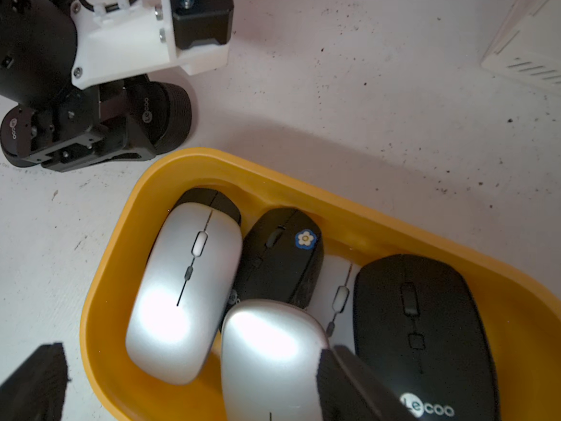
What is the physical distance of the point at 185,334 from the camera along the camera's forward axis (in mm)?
197

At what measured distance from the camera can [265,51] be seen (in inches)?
10.94

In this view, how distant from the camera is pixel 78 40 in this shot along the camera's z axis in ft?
0.533

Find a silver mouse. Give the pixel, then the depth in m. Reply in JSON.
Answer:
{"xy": [271, 372], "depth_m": 0.183}

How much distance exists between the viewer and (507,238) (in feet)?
0.822

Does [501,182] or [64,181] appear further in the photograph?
[64,181]

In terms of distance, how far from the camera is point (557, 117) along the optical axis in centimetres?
25.7

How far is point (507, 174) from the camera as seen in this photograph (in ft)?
0.837

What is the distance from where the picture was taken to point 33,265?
0.269 m

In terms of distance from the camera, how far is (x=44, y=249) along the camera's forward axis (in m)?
0.270

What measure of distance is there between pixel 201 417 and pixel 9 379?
0.559 ft

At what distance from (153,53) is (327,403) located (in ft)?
0.555

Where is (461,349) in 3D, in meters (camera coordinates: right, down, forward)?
(0.082, 0.061, 0.188)

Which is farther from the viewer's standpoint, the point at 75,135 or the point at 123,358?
the point at 123,358

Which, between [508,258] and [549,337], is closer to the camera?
[549,337]

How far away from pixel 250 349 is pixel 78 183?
21.9 centimetres

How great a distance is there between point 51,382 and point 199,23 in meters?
0.161

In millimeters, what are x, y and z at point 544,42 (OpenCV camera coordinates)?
(148, -93, 226)
